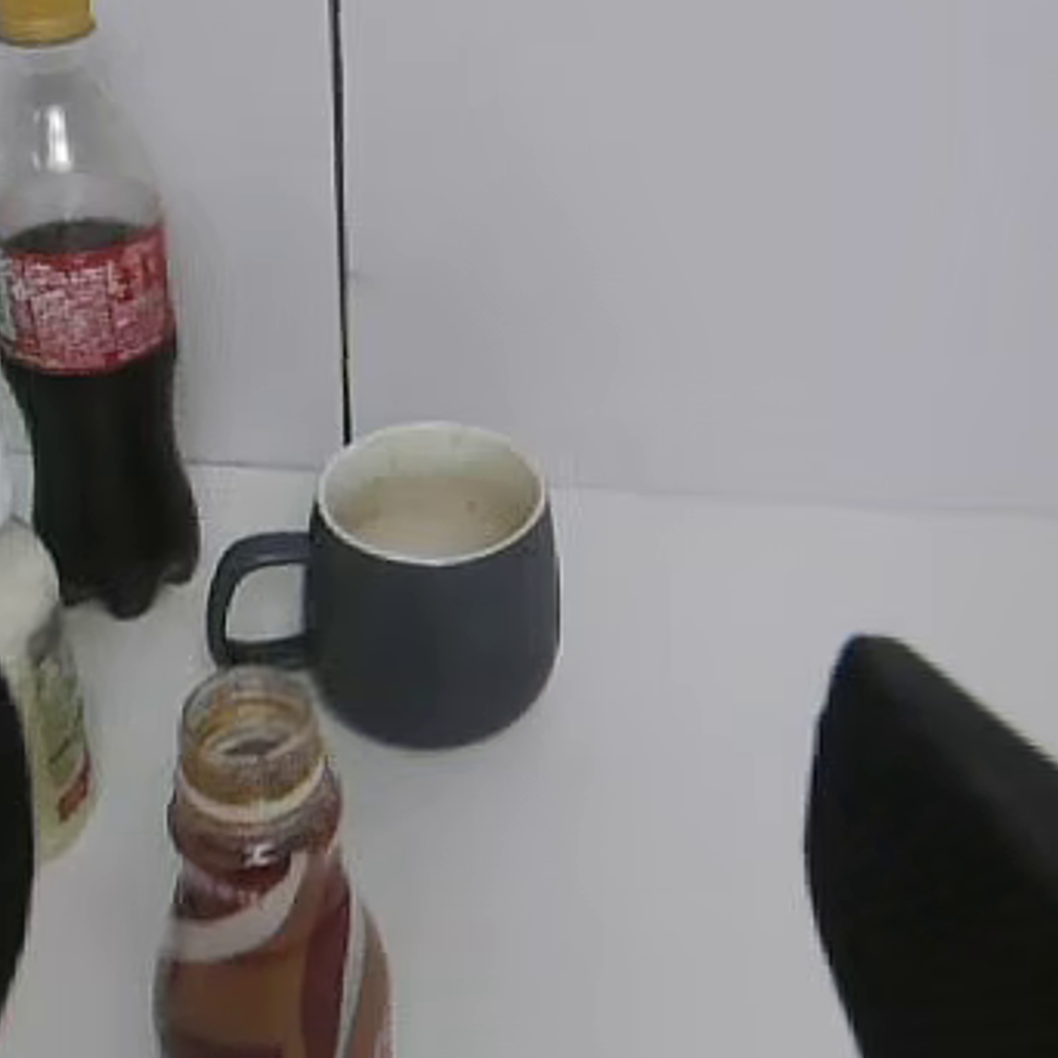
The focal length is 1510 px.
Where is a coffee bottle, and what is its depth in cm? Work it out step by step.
Pixel: (267, 1006)
Edges: (159, 959), (382, 949)
Apparent size = √((382 − 159)² + (959 − 949)²) = 223 px
Actual size ≈ 5.0 cm
Distance from the camera = focal length × actual size / apparent size = 1510 × 5.0 / 223 = 33.9 cm
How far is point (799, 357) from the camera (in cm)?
58.0
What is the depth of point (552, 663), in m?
0.516
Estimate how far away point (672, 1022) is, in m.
0.422
